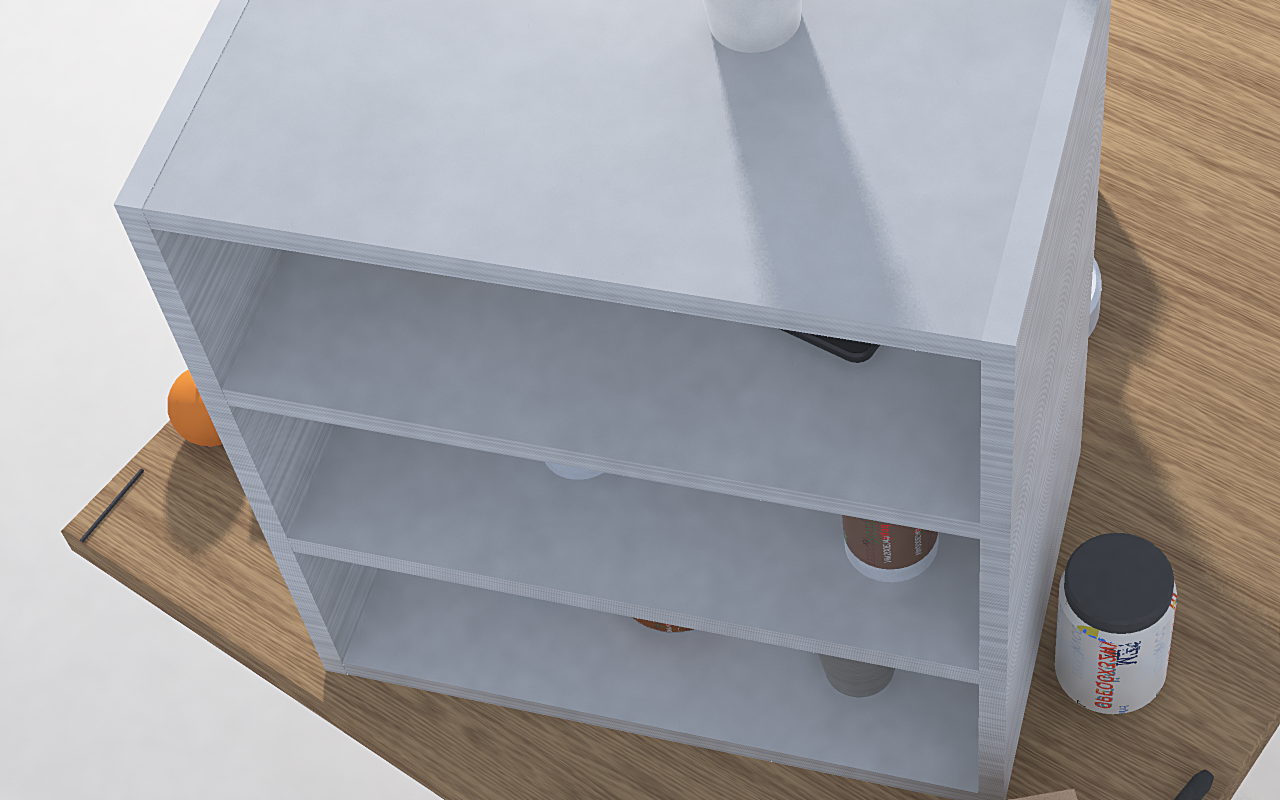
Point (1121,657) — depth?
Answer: Roughly 148 cm
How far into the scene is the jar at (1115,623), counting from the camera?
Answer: Roughly 145 cm
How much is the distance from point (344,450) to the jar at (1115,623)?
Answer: Roughly 50 cm
